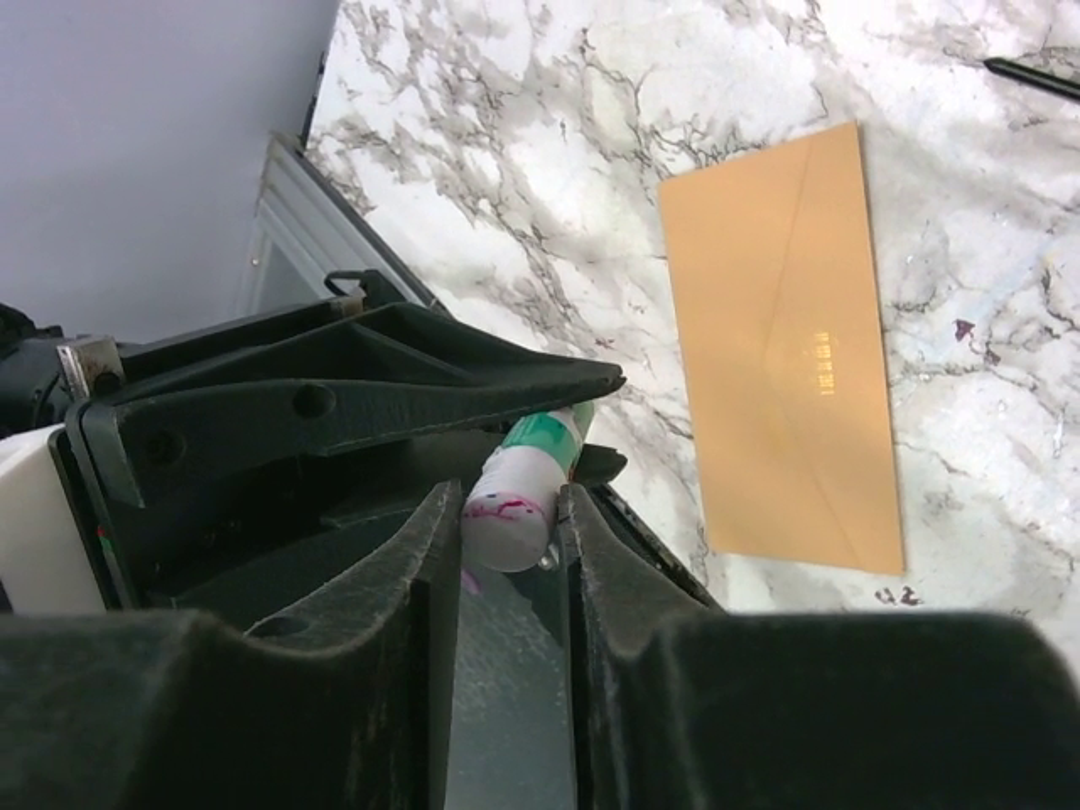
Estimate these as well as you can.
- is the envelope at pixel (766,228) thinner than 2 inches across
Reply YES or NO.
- NO
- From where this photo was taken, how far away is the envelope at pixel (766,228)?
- approx. 340 millimetres
